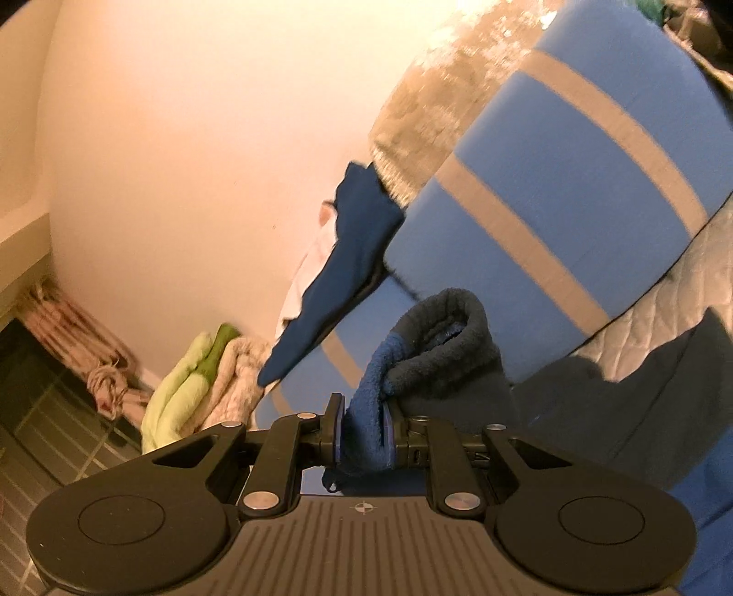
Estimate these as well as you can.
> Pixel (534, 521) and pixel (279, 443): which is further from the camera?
Pixel (279, 443).
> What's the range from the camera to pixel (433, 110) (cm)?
45.4 cm.
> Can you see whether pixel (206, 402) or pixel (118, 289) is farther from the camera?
Pixel (118, 289).
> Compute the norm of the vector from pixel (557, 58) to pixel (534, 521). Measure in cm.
46.5 cm.
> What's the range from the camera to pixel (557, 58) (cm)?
27.4 cm.
